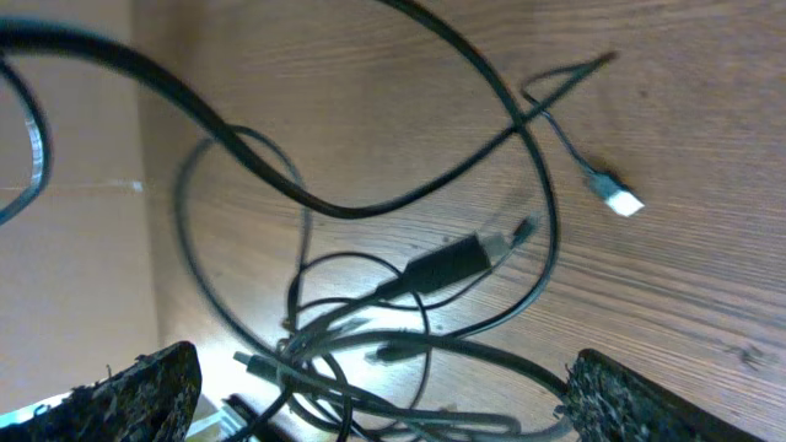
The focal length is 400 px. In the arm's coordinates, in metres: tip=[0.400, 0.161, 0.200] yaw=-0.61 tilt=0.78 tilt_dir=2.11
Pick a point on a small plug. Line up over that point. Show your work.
Small plug: pixel (607, 186)
Where the gripper would land: (615, 242)
Offset right in the image ≈ -0.006 m
Offset up in the image ≈ 0.035 m
Image right, in the arm's axes = (cos(yaw), sin(yaw)) = (cos(-0.61), sin(-0.61)) = (0.820, -0.573)
Image up, in the arm's axes = (-sin(yaw), cos(yaw)) = (0.573, 0.820)
Move = offset right * image right + offset up * image up = -0.006 * (0.820, -0.573) + 0.035 * (0.573, 0.820) = (0.015, 0.032) m
Goal = tip + move = (0.400, 0.161) + (0.015, 0.032) = (0.415, 0.193) m
Distance to move = sqrt(0.015^2 + 0.032^2) = 0.035 m
Lined up to begin with (within 0.02 m)? 0.035 >= 0.02, so no
